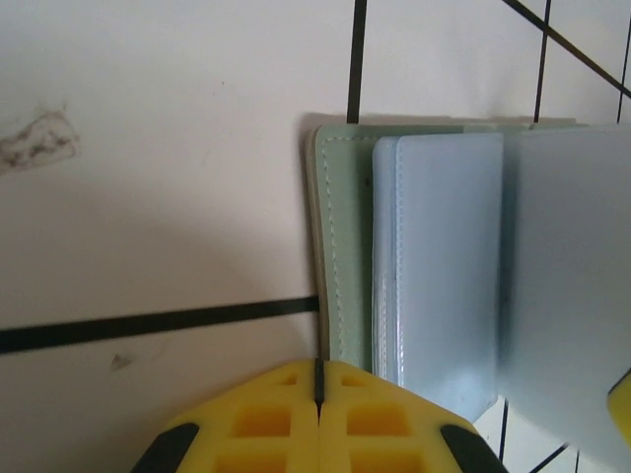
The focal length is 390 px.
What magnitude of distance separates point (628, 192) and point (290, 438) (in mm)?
102

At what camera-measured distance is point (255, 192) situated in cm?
8.2

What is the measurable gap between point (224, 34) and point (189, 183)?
0.097 feet

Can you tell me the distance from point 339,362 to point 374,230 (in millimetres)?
32

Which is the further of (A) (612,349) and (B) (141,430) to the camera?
(A) (612,349)

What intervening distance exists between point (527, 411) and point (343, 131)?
116 millimetres

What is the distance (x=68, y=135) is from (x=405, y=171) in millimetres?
69

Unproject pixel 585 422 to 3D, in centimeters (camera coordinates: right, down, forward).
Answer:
(8.0, 5.4, 11.4)

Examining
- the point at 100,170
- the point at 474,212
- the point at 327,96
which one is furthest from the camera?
the point at 474,212

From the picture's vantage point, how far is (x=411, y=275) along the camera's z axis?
0.10 m

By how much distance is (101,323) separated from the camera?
66 millimetres

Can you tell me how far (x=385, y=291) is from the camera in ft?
0.31

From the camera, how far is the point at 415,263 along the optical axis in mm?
100

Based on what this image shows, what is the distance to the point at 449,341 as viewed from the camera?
0.12m

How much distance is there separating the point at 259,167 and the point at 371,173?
0.03 meters

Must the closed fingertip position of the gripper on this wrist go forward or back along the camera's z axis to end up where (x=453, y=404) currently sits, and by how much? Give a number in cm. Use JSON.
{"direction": "forward", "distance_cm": 2.8}

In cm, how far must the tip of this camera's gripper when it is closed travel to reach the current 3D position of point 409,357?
2.6

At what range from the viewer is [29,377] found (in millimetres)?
61

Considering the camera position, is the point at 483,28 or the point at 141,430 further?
the point at 483,28

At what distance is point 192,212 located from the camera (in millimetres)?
74

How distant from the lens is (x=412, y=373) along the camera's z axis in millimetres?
104

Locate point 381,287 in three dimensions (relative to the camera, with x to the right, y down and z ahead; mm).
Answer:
(16, 12, 95)

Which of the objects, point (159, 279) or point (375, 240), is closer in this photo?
point (159, 279)

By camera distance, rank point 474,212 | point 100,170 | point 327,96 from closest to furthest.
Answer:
1. point 100,170
2. point 327,96
3. point 474,212

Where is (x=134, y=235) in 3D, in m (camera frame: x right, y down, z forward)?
(-0.031, -0.001, 0.068)

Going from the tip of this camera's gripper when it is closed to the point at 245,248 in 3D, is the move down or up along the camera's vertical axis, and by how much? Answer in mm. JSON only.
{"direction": "up", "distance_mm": 32}

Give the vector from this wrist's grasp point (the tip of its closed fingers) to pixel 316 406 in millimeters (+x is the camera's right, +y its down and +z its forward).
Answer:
(-1, -4, -24)
